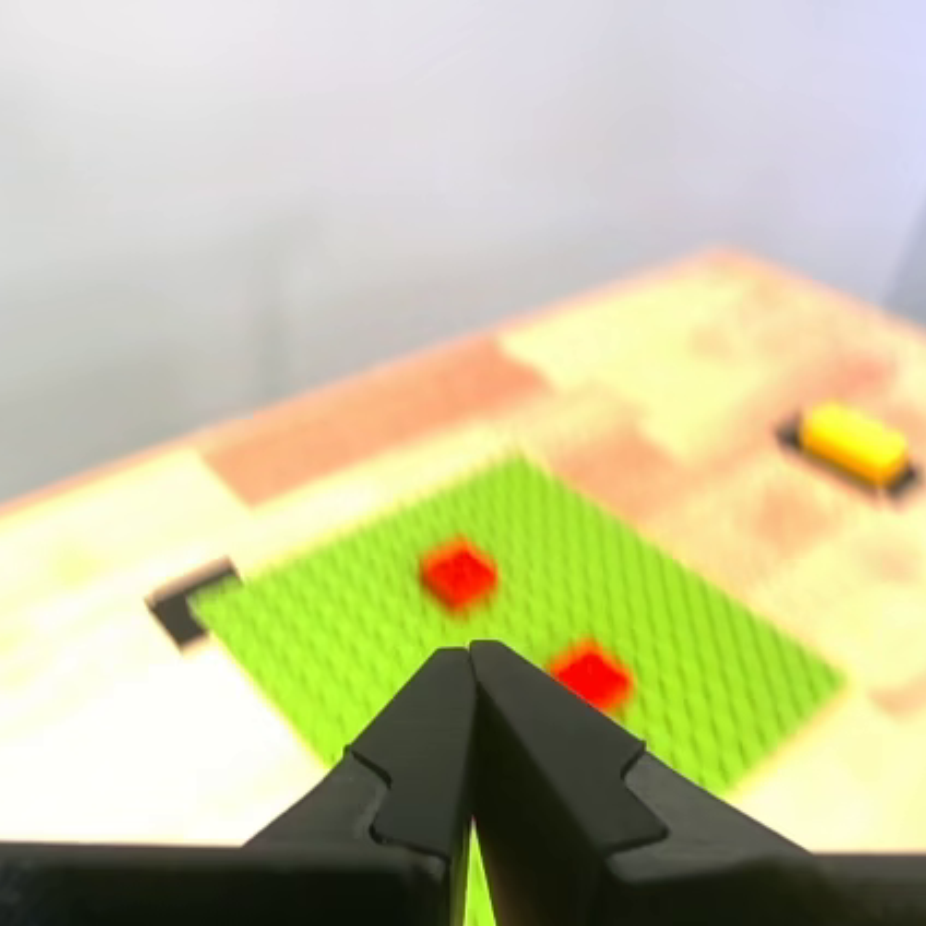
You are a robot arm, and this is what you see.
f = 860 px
If the robot picked up the baseplate, it would carry it to the yellow brick located at 841,435 by moving it to the right in the frame.
For the yellow brick located at 841,435 versus the baseplate in the camera frame, the vertical direction is up.
